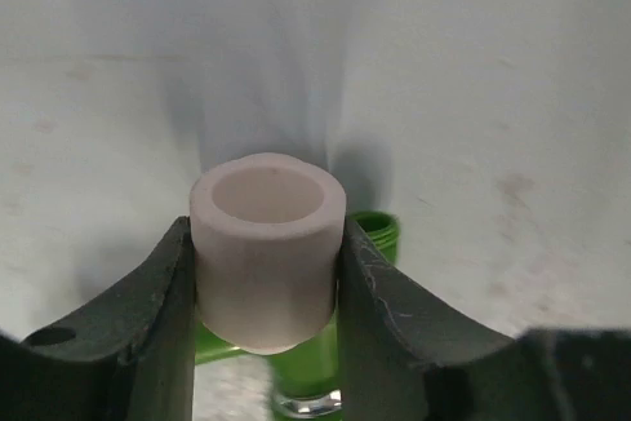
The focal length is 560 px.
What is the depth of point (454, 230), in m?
0.183
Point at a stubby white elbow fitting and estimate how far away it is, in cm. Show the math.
Pixel: (267, 200)
Endpoints: (267, 154), (267, 353)
Apparent size = 353 - 154 = 199 px
Actual size ~ 4.5 cm
Distance = focal length * actual size / apparent size = 560 * 4.5 / 199 = 12.7 cm
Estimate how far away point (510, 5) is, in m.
0.153
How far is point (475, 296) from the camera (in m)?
0.196
